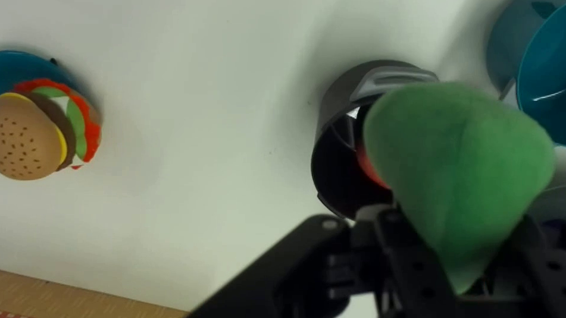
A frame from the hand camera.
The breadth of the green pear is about 0.048 metres.
